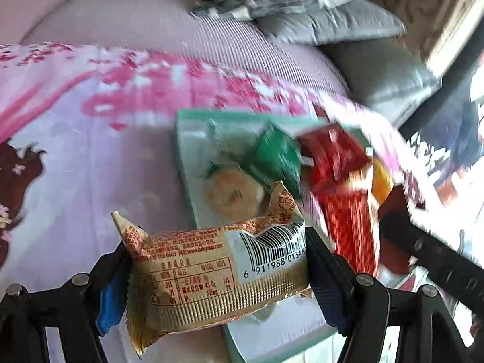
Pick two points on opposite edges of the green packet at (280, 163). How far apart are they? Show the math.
True span ≈ 4.4 cm
Opposite edges: (254, 143), (300, 179)
Span in pixels = √((300 − 254)² + (179 − 143)²) = 58 px
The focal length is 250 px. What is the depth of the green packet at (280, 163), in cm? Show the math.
Distance = focal length × true span ÷ span in pixels = 250 × 4.4 ÷ 58 = 19.0 cm
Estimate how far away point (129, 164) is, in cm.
21.1
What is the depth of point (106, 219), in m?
0.175
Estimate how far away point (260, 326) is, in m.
0.160
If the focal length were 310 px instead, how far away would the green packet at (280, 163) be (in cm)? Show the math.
Distance = focal length × true span ÷ span in pixels = 310 × 4.4 ÷ 58 = 23.5 cm
